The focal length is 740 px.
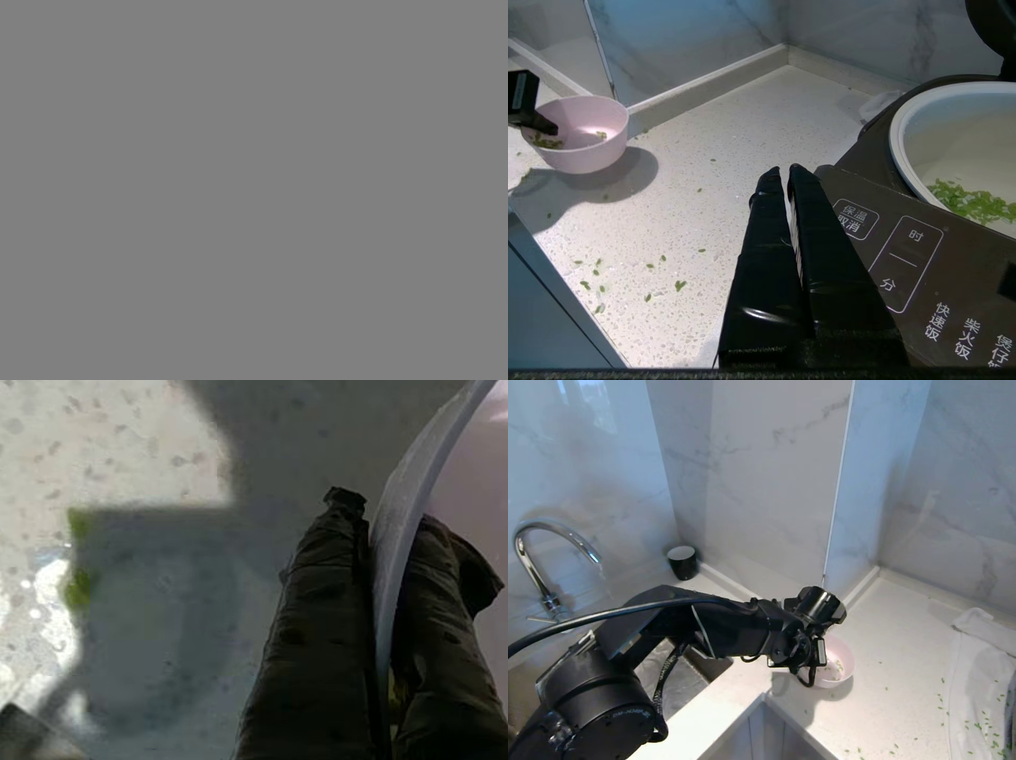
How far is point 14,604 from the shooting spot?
0.190 m

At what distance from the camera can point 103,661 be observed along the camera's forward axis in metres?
0.195

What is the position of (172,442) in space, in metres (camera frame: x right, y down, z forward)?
(-0.021, -0.032, 0.192)

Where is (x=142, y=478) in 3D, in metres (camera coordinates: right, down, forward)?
(-0.028, -0.023, 0.192)

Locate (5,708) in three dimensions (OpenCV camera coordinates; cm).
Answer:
(-6.4, 3.6, 19.4)

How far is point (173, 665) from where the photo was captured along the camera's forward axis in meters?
0.198

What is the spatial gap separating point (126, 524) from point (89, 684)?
0.142ft

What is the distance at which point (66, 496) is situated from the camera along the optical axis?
7.46 inches

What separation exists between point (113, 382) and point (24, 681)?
79 millimetres

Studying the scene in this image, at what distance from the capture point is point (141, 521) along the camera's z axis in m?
0.193

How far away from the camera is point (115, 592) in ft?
0.636

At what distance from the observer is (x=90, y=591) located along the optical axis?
7.60 inches

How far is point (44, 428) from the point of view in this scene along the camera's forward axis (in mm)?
187

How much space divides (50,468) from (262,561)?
2.30 inches

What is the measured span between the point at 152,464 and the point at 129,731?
7.1 cm

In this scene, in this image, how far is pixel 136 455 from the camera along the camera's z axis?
19.1cm
